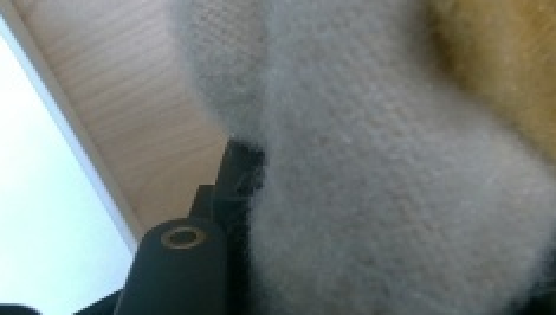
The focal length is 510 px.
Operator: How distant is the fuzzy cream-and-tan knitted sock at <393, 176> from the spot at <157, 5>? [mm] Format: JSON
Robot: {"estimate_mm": 205}
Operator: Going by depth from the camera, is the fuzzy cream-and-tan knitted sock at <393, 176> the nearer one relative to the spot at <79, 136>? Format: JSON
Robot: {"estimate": true}
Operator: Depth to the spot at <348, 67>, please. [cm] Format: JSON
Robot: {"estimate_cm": 6.2}
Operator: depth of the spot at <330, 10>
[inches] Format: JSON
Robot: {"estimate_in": 2.5}
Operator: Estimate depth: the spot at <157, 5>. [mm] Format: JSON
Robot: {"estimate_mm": 240}
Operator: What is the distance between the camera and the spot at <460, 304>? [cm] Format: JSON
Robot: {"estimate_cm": 6.3}
